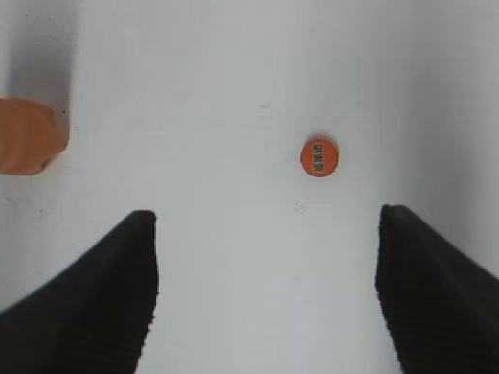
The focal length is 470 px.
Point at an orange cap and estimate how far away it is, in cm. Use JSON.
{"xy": [321, 152], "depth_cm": 34.8}
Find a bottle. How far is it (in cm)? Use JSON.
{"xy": [14, 135], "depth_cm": 34.9}
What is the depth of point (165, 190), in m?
0.377
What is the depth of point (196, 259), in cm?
37.0
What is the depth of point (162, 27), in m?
0.384
